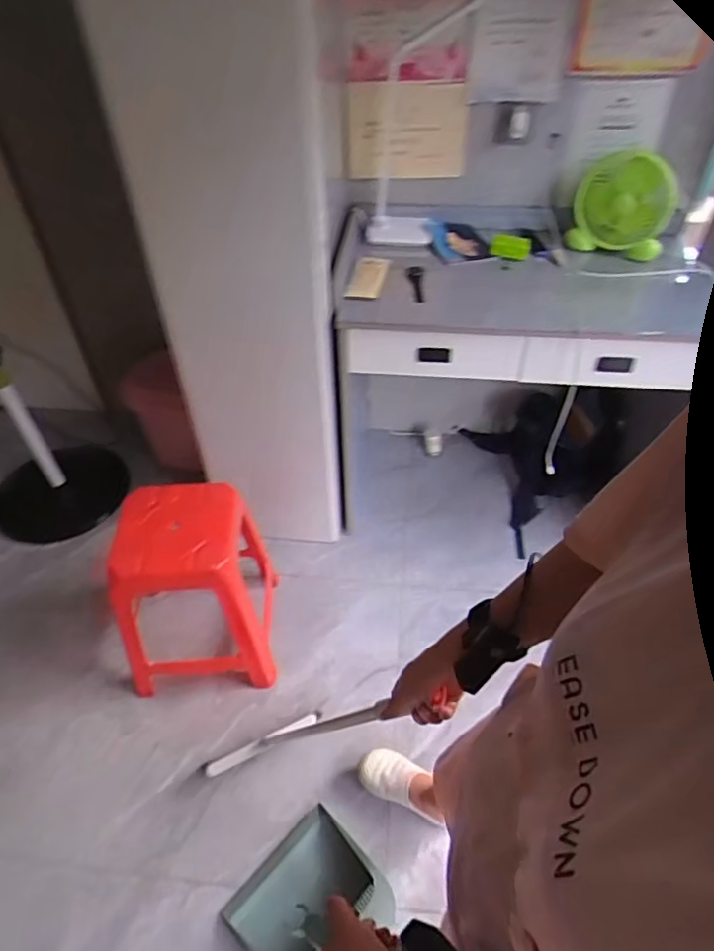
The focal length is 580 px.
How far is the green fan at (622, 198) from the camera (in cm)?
131.8
